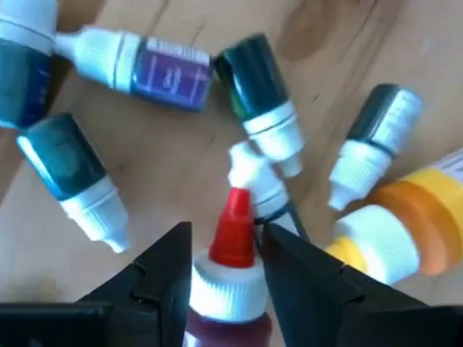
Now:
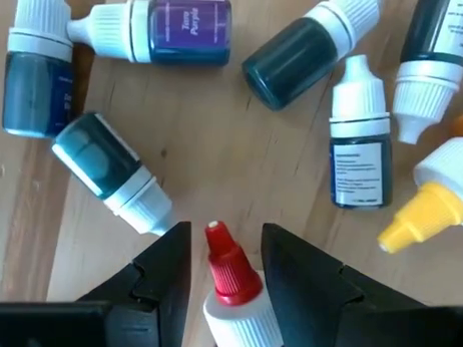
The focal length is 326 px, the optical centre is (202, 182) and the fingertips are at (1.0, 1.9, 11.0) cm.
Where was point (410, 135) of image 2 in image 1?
[338, 202]
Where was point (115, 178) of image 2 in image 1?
[79, 181]
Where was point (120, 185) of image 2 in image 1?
[83, 189]
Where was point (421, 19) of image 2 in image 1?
[368, 111]
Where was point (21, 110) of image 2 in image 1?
out of view
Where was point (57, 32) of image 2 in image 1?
[47, 29]
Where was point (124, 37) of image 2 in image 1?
[109, 66]
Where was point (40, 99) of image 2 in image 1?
[16, 90]
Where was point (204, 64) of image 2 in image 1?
[178, 107]
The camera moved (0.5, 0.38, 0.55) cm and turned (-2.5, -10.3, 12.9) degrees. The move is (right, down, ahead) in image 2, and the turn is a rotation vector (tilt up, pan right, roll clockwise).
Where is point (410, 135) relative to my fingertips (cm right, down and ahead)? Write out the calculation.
Match in image 1: (338, 202)
Lens distortion: small
Corrected for the turn = (338, 202) rotated by (2.5, 10.3, -12.9) degrees = (412, 148)
Disparity in y = 148 − 135 = 13 px
Pixels from centre = 148 − 182 = -34 px
Depth = (focal length × move down − pixels from centre × move ahead) / disparity = (326 × 0.38 − (-34) × 0.55) / 13 = (123.88 − (-18.7)) / 13 = 142.58 / 13 = 11.0 cm
Right of the camera = (x − centre x) × depth / focal length = (410 − 202) × 11.0 / 326 = 7.0 cm
Down from the camera = (y − centre y) × depth / focal length = (135 − 182) × 11.0 / 326 = -1.6 cm
From the fingertips = (right, down, depth) − fingertips = (7.0, -1.6, 11.0) − (1.0, 1.9, 11.0) = (6.0, -3.5, 0.0) cm
Would the fingertips close on that exact spot? no
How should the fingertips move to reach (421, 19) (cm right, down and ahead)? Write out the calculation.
Match in image 1: (368, 111)
Lens distortion: small
Corrected for the turn = (368, 111) rotated by (2.5, 10.3, -12.9) degrees = (427, 40)
Disparity in y = 40 − 19 = 21 px
Pixels from centre = 40 − 182 = -142 px
Depth = (focal length × move down − pixels from centre × move ahead) / disparity = (326 × 0.38 − (-142) × 0.55) / 21 = (123.88 − (-78.1)) / 21 = 201.98 / 21 = 9.6 cm
Right of the camera ≈ 6.6 cm
Down from the camera ≈ -4.9 cm
From the fingertips = (right, down, depth) − fingertips = (6.6, -4.9, 9.6) − (1.0, 1.9, 11.0) = (5.6, -6.8, -1.4) cm
Would the fingertips close on that exact spot? no
